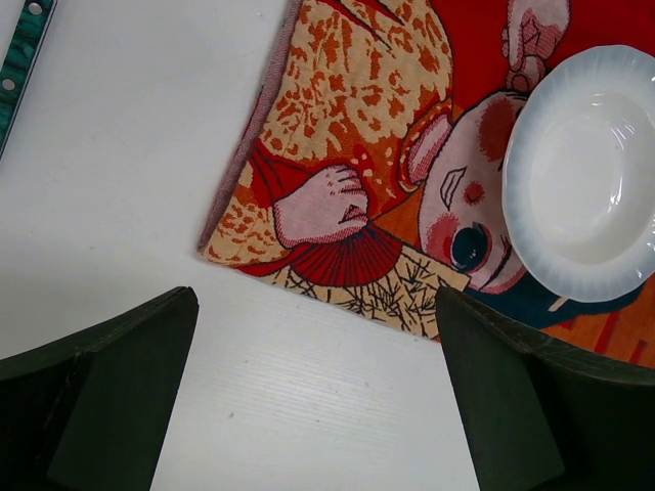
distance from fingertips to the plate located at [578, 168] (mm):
318
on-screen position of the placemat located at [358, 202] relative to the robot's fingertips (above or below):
above
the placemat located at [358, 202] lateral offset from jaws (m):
0.03 right
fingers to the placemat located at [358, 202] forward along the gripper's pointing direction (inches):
5
